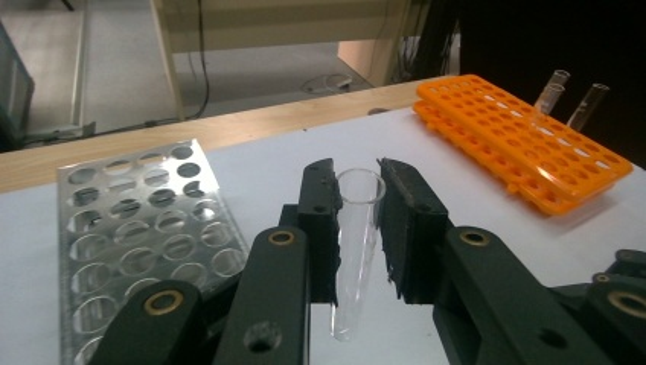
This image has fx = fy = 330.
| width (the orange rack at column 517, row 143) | 96 mm |
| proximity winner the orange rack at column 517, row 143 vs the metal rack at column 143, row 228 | the metal rack |
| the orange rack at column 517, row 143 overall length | 239 mm |
